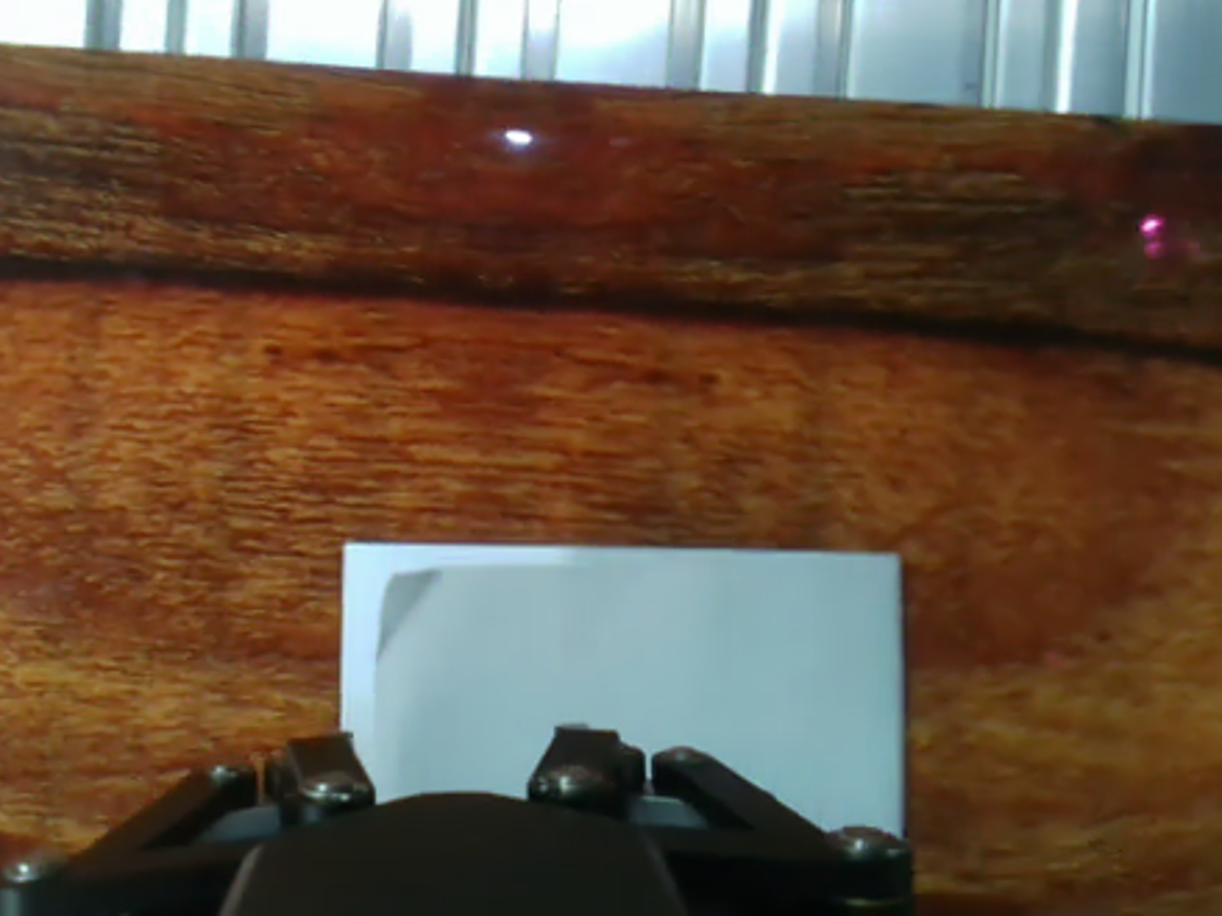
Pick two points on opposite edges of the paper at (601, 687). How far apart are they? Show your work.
True size ≈ 15.1 cm
Endpoints: (344, 682), (903, 694)
Size in pixels = sqrt((903 - 344)^2 + (694 - 682)^2) = 559 px
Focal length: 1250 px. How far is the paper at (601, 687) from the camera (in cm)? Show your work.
Depth = focal length * true size / size in pixels = 1250 * 15.1 / 559 = 33.8 cm
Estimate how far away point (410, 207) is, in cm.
34.3
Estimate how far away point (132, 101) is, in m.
0.34
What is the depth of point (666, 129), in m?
0.34
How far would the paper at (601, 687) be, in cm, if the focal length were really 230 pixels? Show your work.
Depth = focal length * true size / size in pixels = 230 * 15.1 / 559 = 6.2 cm
